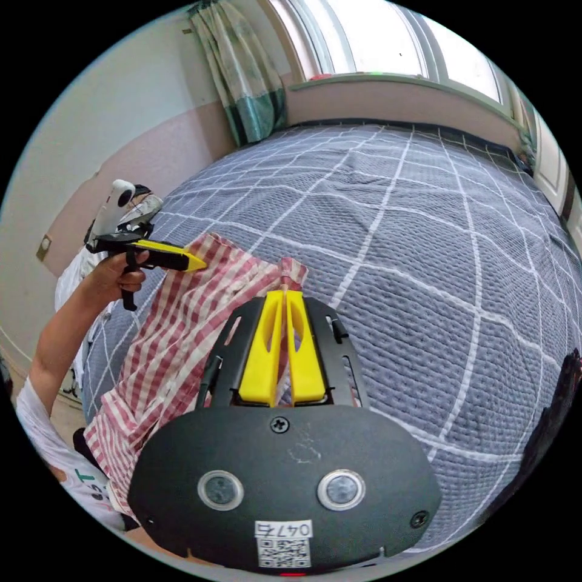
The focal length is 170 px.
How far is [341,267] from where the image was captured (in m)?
0.214

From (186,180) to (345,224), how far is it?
133.6cm

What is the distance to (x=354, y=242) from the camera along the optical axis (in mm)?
230

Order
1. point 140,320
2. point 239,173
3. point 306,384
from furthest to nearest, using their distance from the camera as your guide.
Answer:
point 239,173, point 140,320, point 306,384

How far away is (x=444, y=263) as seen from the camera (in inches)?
6.63

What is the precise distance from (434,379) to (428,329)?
0.051m

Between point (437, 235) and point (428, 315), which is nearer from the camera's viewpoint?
point (428, 315)

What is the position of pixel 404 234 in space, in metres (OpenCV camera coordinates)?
(0.164, -0.086, 0.209)

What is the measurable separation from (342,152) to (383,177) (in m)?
0.242

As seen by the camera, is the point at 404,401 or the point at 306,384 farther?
the point at 404,401

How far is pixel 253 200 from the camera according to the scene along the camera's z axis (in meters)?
0.373

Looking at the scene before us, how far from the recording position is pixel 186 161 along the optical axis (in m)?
0.892

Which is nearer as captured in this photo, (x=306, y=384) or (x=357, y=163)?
(x=306, y=384)

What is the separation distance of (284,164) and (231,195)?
21.1 centimetres

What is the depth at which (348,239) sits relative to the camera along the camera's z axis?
0.777 ft

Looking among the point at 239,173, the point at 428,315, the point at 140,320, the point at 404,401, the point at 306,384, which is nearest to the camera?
the point at 306,384

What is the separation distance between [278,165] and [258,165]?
0.419ft

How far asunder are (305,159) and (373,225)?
0.407 meters

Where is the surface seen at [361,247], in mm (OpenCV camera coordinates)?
(95, -65, 222)

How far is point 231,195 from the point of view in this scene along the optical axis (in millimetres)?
434

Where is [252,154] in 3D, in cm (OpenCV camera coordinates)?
(-21.8, -74.4, 71.9)

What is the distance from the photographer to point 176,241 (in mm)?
386

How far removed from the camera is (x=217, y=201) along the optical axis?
0.440 metres
